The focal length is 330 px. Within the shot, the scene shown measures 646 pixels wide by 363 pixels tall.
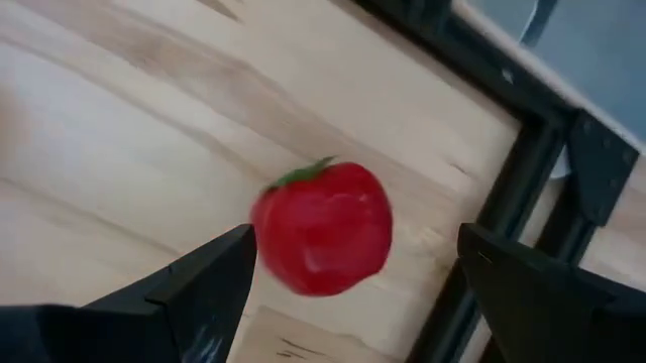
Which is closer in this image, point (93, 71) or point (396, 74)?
point (93, 71)

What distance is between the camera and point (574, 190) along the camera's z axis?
22.1 centimetres

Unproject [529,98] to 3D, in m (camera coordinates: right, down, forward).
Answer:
(0.132, -0.057, 0.210)

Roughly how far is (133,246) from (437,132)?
0.192 meters

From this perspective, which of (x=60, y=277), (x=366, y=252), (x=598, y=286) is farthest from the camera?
(x=60, y=277)

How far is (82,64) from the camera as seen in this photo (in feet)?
0.528

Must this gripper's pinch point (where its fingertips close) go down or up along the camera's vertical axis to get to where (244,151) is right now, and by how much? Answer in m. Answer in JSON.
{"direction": "up", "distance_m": 0.038}

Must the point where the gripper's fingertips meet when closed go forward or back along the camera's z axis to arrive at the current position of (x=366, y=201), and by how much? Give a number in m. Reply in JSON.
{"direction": "forward", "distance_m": 0.033}

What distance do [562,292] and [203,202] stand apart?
16.4 centimetres

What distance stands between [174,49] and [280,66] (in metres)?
0.056

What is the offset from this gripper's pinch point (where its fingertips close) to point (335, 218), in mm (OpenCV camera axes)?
(-7, -5, 29)

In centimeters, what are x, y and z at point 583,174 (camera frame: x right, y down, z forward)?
(17.4, -0.7, 21.8)

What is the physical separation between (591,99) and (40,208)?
34.7cm

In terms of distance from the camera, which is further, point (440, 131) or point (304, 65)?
point (440, 131)

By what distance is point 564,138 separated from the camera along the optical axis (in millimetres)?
215

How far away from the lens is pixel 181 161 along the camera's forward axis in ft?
0.578

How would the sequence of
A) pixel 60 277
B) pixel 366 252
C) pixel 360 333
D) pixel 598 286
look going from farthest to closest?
pixel 360 333, pixel 60 277, pixel 366 252, pixel 598 286

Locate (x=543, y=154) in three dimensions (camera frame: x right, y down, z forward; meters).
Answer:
(0.145, -0.021, 0.217)

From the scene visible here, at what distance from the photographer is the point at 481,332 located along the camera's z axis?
0.740ft

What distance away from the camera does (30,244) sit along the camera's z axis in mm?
162

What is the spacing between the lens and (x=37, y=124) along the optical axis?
0.521 feet

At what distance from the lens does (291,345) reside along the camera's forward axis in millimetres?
201

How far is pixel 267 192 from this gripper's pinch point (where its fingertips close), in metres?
0.089

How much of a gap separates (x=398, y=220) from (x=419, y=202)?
0.019 metres

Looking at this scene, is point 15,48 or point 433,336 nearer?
point 15,48

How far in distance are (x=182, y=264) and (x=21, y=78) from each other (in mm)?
155

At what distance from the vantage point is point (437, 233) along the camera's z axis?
219 millimetres
